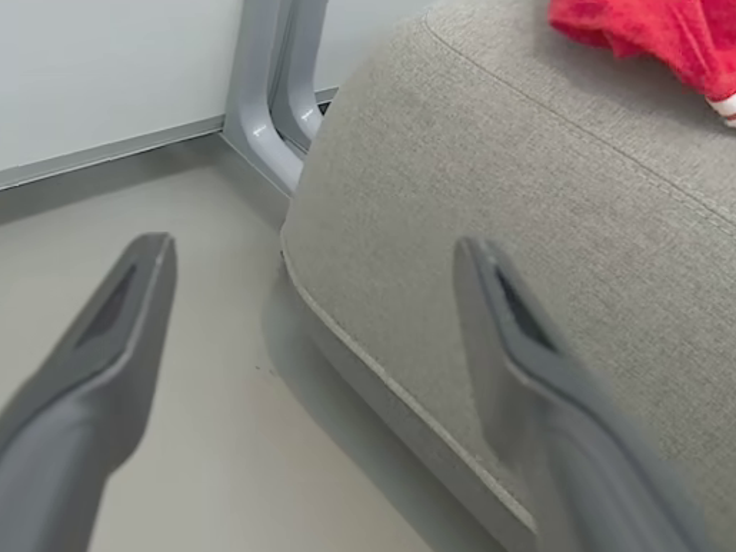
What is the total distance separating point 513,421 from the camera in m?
0.094

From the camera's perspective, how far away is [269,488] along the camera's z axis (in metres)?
0.554

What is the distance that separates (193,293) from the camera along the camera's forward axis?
2.218ft

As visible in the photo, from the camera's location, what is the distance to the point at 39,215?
690mm

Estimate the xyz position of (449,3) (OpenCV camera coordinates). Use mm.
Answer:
(55, -184, 471)

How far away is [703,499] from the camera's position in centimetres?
36.5

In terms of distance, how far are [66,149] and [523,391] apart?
0.646 metres

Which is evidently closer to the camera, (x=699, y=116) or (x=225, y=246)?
(x=699, y=116)

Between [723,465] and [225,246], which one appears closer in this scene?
[723,465]

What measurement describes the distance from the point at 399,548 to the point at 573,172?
0.330m

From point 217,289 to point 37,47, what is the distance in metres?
0.280

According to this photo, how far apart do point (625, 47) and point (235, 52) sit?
44.8 cm

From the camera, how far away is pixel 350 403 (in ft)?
2.093

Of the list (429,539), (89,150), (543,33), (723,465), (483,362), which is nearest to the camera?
(483,362)

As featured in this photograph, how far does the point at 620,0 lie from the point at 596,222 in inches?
4.65

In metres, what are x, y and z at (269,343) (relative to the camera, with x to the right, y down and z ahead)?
(-0.093, 0.065, 0.659)

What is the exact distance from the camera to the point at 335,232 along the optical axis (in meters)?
0.496

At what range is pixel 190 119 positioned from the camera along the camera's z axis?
2.402ft

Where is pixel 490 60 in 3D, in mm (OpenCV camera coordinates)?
(74, -130, 423)

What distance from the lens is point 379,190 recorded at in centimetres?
45.7

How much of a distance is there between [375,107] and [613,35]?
15.0cm

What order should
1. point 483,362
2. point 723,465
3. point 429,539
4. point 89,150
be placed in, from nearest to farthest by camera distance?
point 483,362 → point 723,465 → point 429,539 → point 89,150

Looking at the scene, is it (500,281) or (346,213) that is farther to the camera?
(346,213)
